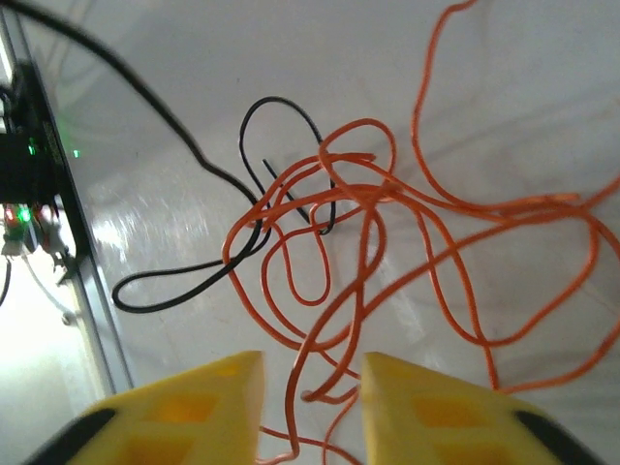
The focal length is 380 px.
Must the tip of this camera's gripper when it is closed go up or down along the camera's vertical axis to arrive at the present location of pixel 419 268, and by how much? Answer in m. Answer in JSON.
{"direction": "up", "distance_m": 0.022}

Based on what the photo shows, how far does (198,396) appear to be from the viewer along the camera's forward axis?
0.07 m

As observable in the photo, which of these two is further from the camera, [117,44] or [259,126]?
[117,44]

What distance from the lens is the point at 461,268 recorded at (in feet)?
0.37

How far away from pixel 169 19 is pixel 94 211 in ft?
0.48

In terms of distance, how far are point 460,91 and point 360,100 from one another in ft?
0.11

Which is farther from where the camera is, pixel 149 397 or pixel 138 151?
pixel 138 151

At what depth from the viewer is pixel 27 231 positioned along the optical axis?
1.092ft

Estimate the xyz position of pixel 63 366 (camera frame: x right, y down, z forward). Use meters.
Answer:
(-0.217, 0.119, 0.334)

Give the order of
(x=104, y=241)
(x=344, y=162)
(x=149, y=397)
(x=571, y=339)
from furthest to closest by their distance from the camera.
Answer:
(x=104, y=241)
(x=344, y=162)
(x=571, y=339)
(x=149, y=397)

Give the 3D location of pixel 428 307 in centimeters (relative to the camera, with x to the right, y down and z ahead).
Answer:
(3.9, 2.4, 12.2)

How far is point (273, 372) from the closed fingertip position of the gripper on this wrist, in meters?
0.08

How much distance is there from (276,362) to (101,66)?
226 mm

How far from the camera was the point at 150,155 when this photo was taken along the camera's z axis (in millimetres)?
221

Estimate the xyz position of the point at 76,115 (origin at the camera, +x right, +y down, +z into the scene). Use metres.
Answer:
(-0.175, -0.088, 0.284)

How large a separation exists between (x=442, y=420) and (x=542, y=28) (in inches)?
3.91

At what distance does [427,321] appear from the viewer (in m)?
0.12

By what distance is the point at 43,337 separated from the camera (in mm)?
366

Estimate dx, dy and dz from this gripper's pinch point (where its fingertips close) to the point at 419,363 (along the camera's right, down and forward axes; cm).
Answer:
(3.6, 1.0, 3.1)

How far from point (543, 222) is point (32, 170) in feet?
1.14

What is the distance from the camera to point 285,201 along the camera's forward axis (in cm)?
15.6

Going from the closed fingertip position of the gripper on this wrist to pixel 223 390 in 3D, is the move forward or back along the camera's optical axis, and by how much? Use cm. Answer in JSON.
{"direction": "back", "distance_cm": 2.3}

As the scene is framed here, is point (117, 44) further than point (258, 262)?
Yes

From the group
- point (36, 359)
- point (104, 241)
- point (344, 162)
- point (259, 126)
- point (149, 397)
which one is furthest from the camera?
point (36, 359)

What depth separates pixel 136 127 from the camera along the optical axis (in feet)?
0.75

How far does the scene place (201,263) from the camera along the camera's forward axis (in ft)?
0.65

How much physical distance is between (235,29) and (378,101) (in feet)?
0.27
